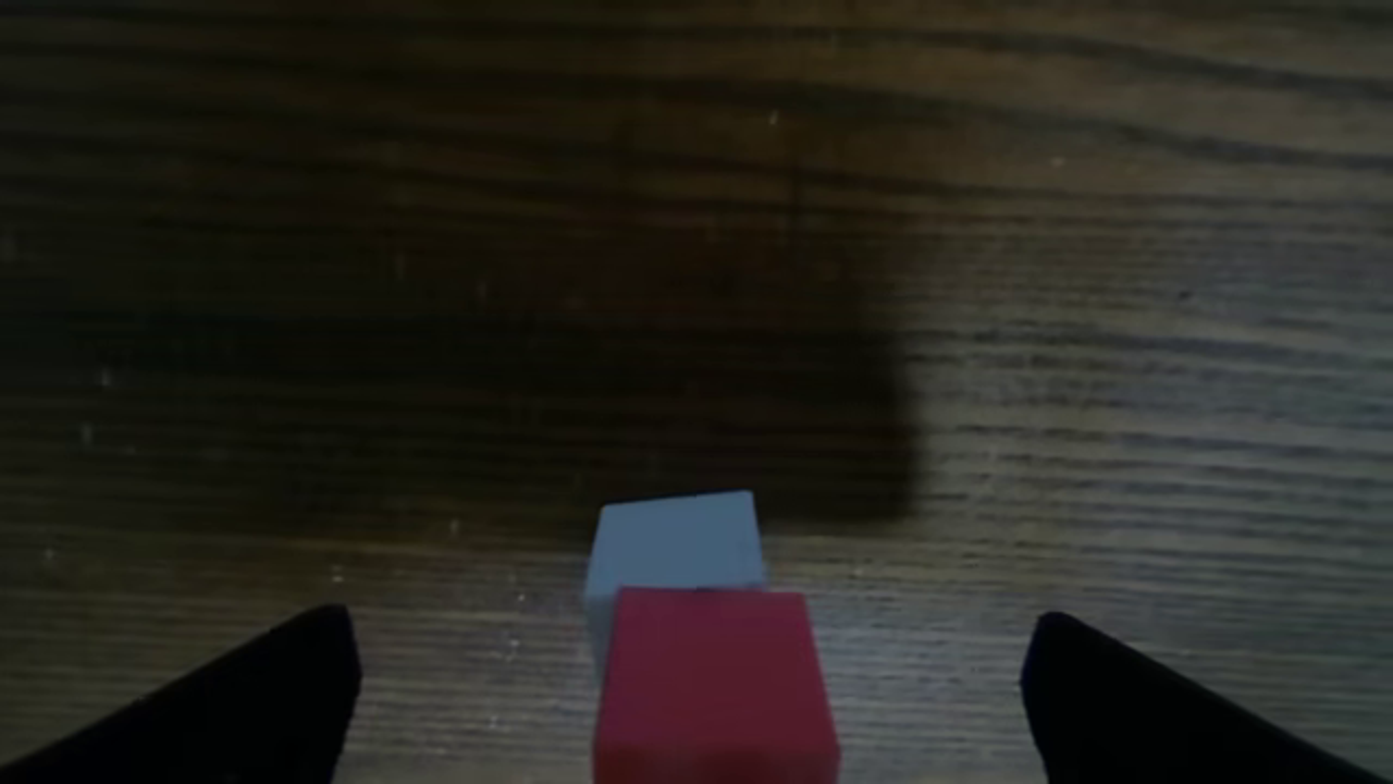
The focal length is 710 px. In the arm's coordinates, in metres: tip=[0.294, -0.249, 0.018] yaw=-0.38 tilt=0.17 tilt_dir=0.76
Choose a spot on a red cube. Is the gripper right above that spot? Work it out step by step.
Red cube: at (717, 684)
Going straight down, the gripper lands at: (681, 548)
Error right in the image: about 0.004 m
Error up in the image: about 0.010 m (as if seen from straight overhead; perspective puts the point's pixel below the landing spot)
Image right, in the arm's axes = (cos(yaw), sin(yaw)) = (cos(-0.38), sin(-0.38)) = (0.929, -0.371)
Image up, in the arm's axes = (-sin(yaw), cos(yaw)) = (0.371, 0.929)
Move = error right * image right + error up * image up = 0.004 * (0.929, -0.371) + 0.010 * (0.371, 0.929) = (0.007, 0.008) m
Target = tip + move = (0.294, -0.249) + (0.007, 0.008) = (0.301, -0.241) m
Length of the move = sqrt(0.007^2 + 0.008^2) = 0.011 m
Lined up (within 0.02 m)? 0.011 < 0.02, so yes
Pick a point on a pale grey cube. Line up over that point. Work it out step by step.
Pale grey cube: at (675, 539)
Going straight down, the gripper lands at: (681, 548)
Error right in the image: about -0.001 m
Error up in the image: about 0.009 m
Image right, in the arm's axes = (cos(yaw), sin(yaw)) = (cos(-0.38), sin(-0.38)) = (0.929, -0.371)
Image up, in the arm's axes = (-sin(yaw), cos(yaw)) = (0.371, 0.929)
Move = error right * image right + error up * image up = -0.001 * (0.929, -0.371) + 0.009 * (0.371, 0.929) = (0.002, 0.009) m
Target = tip + move = (0.294, -0.249) + (0.002, 0.009) = (0.296, -0.240) m
Length of the move = sqrt(0.002^2 + 0.009^2) = 0.009 m
Lined up already (within 0.02 m)? 0.009 < 0.02, so yes
